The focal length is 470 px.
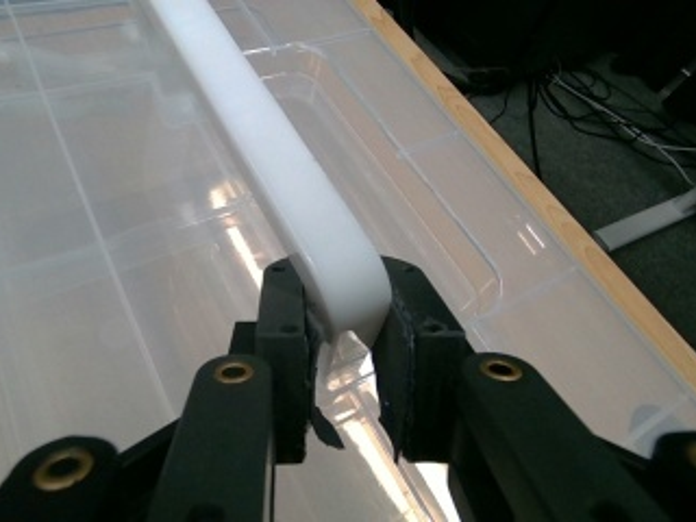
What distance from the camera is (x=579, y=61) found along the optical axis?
5.896 feet

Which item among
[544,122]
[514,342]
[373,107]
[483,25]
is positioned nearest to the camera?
[514,342]

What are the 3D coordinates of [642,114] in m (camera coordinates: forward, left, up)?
(1.775, -1.037, 0.520)

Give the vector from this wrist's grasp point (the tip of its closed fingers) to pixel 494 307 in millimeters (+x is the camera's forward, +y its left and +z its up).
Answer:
(252, -111, -29)

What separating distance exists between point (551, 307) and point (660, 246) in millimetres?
1307

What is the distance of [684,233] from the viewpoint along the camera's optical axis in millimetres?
1507

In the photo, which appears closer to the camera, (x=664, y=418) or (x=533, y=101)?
(x=664, y=418)

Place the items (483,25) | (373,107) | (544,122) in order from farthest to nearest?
(544,122) → (483,25) → (373,107)

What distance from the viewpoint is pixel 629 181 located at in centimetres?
156.7

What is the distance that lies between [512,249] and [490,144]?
120 mm

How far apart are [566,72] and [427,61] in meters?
1.54

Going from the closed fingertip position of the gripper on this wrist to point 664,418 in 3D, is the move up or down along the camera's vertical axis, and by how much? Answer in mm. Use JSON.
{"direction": "down", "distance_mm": 105}

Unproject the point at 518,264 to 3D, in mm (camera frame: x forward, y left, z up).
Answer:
(394, -136, -3)

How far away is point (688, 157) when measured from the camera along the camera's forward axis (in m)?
1.69

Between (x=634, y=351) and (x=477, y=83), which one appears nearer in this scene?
(x=634, y=351)

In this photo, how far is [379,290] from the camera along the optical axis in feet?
0.30

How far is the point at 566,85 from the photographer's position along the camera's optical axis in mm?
1749

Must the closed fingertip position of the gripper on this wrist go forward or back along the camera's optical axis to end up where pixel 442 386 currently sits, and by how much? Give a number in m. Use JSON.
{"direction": "back", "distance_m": 0.034}

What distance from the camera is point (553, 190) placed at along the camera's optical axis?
146.3 cm

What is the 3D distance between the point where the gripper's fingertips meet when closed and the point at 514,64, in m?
1.60

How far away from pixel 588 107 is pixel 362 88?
5.079 feet

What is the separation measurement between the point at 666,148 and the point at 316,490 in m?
1.84

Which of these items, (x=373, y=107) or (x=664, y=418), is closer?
(x=664, y=418)

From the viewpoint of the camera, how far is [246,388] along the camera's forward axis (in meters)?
0.07

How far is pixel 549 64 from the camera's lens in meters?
1.66

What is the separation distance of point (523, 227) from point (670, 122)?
175.1cm

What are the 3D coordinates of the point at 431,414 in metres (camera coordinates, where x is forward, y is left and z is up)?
(0.079, -0.013, -0.025)
